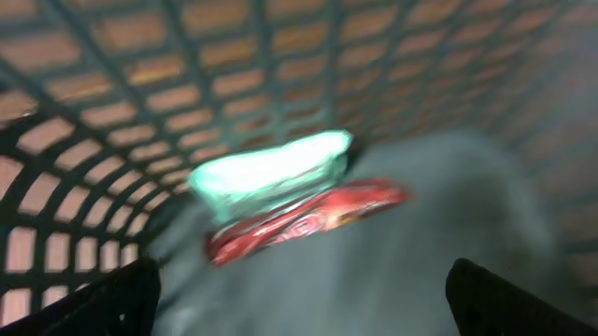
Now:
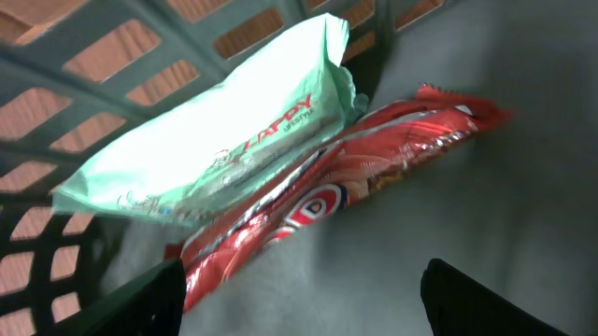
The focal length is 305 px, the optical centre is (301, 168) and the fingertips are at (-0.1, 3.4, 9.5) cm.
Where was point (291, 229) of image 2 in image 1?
[287, 236]
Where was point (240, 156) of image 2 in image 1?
[279, 185]
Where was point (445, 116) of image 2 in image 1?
[383, 191]
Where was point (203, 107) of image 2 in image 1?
[269, 157]
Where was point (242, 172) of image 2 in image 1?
[275, 194]
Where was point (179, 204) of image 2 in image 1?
[236, 202]
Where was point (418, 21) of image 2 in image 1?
[383, 142]
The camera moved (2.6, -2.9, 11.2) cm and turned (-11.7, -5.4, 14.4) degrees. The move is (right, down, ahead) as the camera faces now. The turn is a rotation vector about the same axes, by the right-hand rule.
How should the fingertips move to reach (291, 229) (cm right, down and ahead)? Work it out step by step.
Match in image 1: (287, 236)
Lens distortion: small
With the camera's turn undone = (287, 236) rotated by (11.7, 5.4, -14.4) degrees = (325, 171)
Disparity in y = 171 - 229 = -58 px
Pixels from centre = 171 - 168 = 3 px
Depth = (focal length * move down - pixels from centre * move ahead) / disparity = (305 * (-2.9) - 3 * 11.2) / (-58) = (-884.5 - 33.6) / (-58) = -918.1 / (-58) = 15.8 cm
Right of the camera = (x - centre x) * depth / focal length = (291 - 301) * 15.8 / 305 = -0.5 cm
Down from the camera = (y - centre y) * depth / focal length = (229 - 168) * 15.8 / 305 = 3.2 cm
Offset = (right, down, depth) - fingertips = (-0.5, 3.2, 15.8) - (-0.1, 3.4, 9.5) = (-0.4, -0.2, 6.3) cm
Would closing now pinch that exact spot? no
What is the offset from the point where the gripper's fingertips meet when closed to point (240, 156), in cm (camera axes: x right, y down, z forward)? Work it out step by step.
Match in image 1: (279, 185)
Lens distortion: small
With the camera's turn undone = (279, 185) rotated by (11.7, 5.4, -14.4) degrees = (305, 124)
Disparity in x = 305 - 240 = 65 px
Pixels from centre = 305 - 301 = 4 px
Depth = (focal length * move right - pixels from centre * move ahead) / disparity = (305 * 2.6 - 4 * 11.2) / 65 = (793 - 44.8) / 65 = 748.2 / 65 = 11.5 cm
Right of the camera = (x - centre x) * depth / focal length = (240 - 301) * 11.5 / 305 = -2.3 cm
Down from the camera = (y - centre y) * depth / focal length = (156 - 168) * 11.5 / 305 = -0.5 cm
Offset = (right, down, depth) - fingertips = (-2.3, -0.5, 11.5) - (-0.1, 3.4, 9.5) = (-2.2, -3.9, 2.0) cm
Would closing now pinch that exact spot? no
